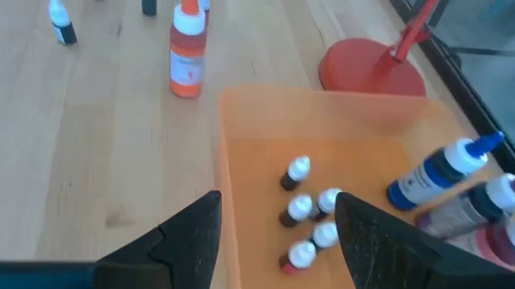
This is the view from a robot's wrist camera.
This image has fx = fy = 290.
Prompt: Seen from the wrist camera, should the robot steer its gripper left or right to retreat from the orange-capped food coloring bottle near x=189, y=21?
Response: Right.

Prompt: Moving a pointer leftward across the image, is the dark food coloring bottle near x=299, y=169 reached after the orange-capped food coloring bottle near x=189, y=21?
Response: No.

